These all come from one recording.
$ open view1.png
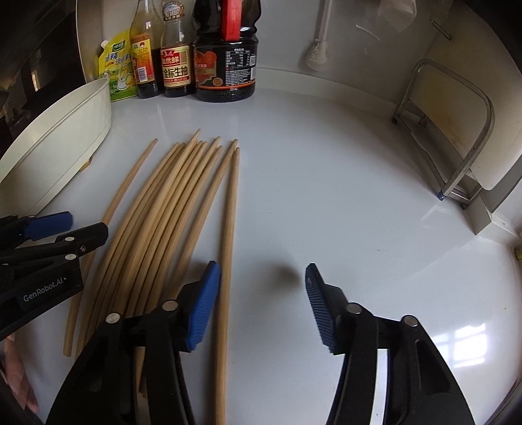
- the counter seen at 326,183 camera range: 7.2 inches.
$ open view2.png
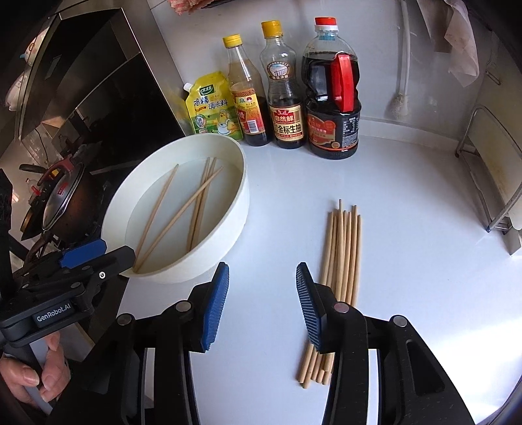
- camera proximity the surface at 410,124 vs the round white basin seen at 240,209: The round white basin seen at 240,209.
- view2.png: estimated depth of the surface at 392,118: 12.8 inches.
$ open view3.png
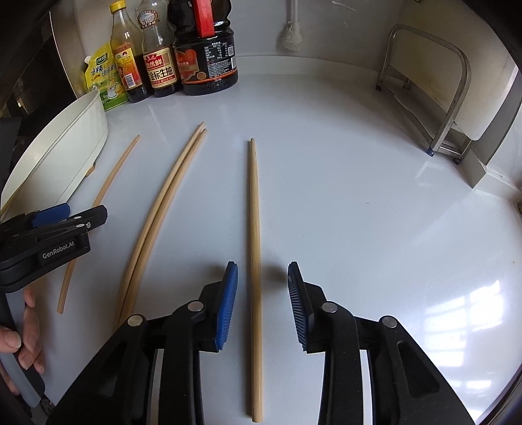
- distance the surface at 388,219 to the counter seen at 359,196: 1.3 inches.
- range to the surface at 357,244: 5.5 inches.
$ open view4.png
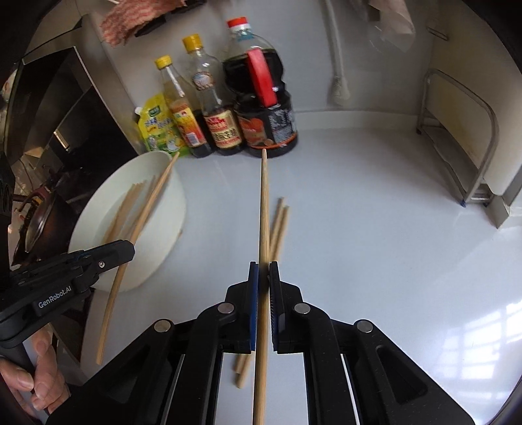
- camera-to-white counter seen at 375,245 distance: 8.6 inches.
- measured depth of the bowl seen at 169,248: 10.9 inches.
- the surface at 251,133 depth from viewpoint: 12.8 inches.
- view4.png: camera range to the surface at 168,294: 9.8 inches.
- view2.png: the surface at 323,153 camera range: 13.7 inches.
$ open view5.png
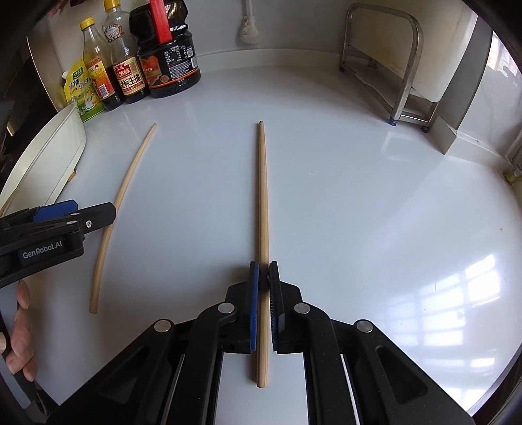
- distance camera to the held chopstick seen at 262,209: 5.9 inches.
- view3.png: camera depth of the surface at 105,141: 9.2 inches.
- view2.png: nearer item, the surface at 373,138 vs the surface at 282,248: The surface at 282,248.
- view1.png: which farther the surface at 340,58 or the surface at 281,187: The surface at 340,58.
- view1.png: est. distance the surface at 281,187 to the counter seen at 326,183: 1.8 inches.
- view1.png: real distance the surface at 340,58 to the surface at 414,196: 10.8 inches.
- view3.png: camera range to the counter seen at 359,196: 6.4 inches.
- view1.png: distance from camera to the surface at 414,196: 7.5 inches.
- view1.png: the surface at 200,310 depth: 3.1 inches.
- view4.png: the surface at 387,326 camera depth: 6.4 inches.
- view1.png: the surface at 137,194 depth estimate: 6.2 inches.
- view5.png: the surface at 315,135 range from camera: 7.7 inches.
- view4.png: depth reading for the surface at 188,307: 9.1 inches.
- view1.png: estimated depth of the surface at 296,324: 4.4 inches.
